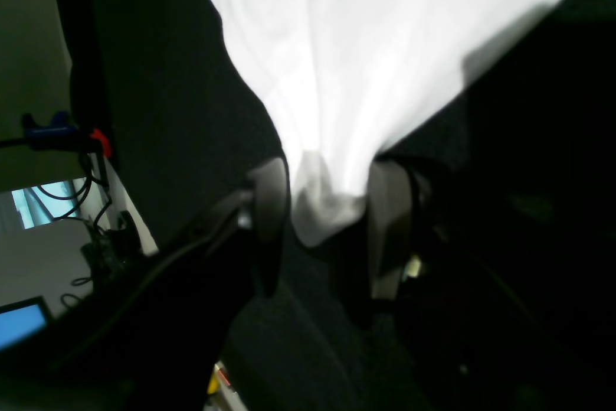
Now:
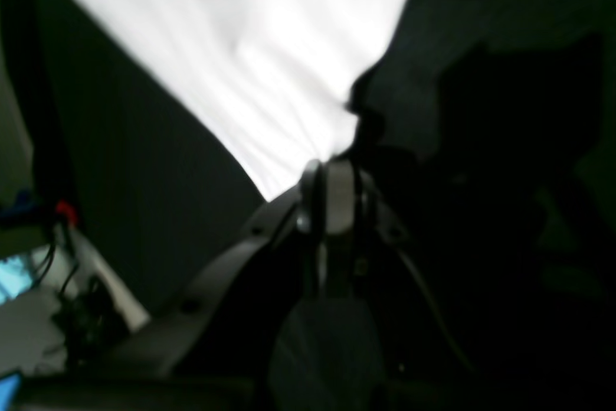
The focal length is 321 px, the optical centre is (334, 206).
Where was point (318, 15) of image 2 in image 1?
out of view
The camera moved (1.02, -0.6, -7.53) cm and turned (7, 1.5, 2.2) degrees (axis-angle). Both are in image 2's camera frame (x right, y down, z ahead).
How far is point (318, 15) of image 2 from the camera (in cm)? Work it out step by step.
In image 1: out of view, so can't triangulate
Estimated depth ≈ 12.7 cm
